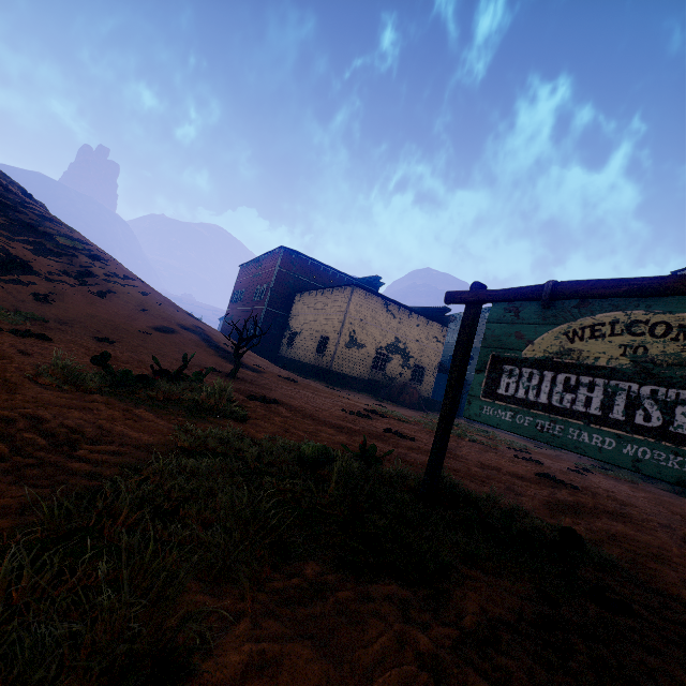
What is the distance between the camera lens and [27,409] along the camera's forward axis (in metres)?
2.77

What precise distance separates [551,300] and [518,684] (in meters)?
2.48

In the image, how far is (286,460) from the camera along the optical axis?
335 cm

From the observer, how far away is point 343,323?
2380cm

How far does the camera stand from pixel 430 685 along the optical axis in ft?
4.03

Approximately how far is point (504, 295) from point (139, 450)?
3.40m

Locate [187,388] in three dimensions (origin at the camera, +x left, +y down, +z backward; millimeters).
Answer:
(2630, 768, -5785)

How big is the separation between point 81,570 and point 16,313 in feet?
36.6

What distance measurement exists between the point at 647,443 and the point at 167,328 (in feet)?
51.2

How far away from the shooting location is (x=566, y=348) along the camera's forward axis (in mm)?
2631

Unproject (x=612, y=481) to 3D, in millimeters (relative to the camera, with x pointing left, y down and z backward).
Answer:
(-8056, 4148, -10250)

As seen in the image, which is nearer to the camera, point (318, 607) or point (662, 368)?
point (318, 607)

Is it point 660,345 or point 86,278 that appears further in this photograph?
point 86,278

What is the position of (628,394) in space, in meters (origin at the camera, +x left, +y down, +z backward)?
(-1.86, 0.34, -2.24)

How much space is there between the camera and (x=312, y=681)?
1137 mm

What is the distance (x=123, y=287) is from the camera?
16.6m

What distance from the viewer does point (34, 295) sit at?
37.6 feet

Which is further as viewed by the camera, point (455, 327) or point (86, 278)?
point (455, 327)

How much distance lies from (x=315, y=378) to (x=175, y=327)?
1082 cm

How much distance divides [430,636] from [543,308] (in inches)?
96.4

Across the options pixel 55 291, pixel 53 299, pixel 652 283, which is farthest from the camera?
pixel 55 291

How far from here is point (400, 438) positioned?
7156 millimetres

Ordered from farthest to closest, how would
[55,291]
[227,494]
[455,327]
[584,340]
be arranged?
[455,327] → [55,291] → [584,340] → [227,494]
